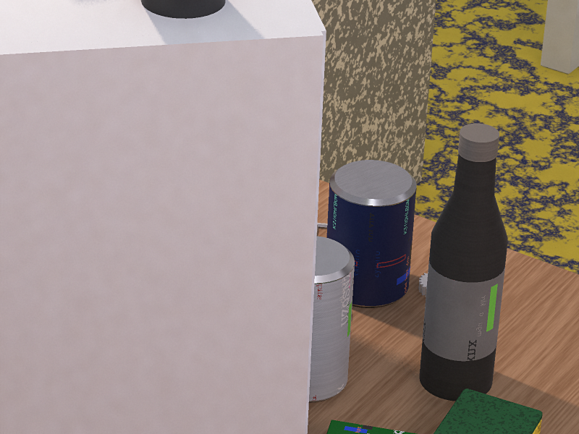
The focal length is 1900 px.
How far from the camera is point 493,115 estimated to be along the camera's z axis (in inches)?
138.35

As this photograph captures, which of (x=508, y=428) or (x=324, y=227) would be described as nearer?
(x=508, y=428)

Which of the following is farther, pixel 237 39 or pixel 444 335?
pixel 444 335

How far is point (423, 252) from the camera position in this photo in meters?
1.720

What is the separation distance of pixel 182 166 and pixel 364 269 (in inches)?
17.36

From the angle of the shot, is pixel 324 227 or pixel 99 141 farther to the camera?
pixel 324 227

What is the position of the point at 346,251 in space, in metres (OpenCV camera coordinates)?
(0.045, 0.027, 1.490)

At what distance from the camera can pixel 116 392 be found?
128.4cm

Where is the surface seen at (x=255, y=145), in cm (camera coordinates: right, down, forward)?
(-2.2, -4.5, 120.4)

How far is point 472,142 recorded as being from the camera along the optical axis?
4.673 ft

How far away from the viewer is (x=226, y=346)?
4.206 feet

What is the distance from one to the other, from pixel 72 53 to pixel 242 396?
29.1 cm

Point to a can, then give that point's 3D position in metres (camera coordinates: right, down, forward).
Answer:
(374,227), at (0.071, 0.009, 1.593)

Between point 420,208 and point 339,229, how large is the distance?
5.320 ft

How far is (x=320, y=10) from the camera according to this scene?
2.802 metres

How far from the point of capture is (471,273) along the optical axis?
4.811 feet

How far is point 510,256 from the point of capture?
1.719 metres

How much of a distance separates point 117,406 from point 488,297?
341mm
